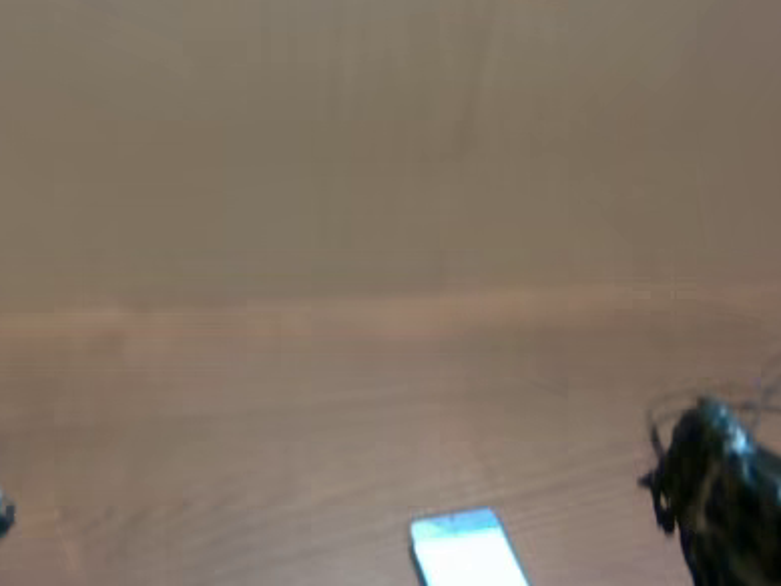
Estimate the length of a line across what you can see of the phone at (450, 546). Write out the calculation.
Actual span ≈ 7.6 cm
Endpoints: (412, 546), (510, 546)
Span in the image = 510 − 412 = 98 px
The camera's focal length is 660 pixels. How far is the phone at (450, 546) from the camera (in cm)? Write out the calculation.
Distance = focal length × actual span ÷ span in the image = 660 × 7.6 ÷ 98 = 51.2 cm
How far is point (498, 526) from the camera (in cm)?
51.3
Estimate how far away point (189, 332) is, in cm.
68.3
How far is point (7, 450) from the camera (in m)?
0.55
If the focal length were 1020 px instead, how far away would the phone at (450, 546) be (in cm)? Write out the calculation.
Distance = focal length × actual span ÷ span in the image = 1020 × 7.6 ÷ 98 = 79.1 cm
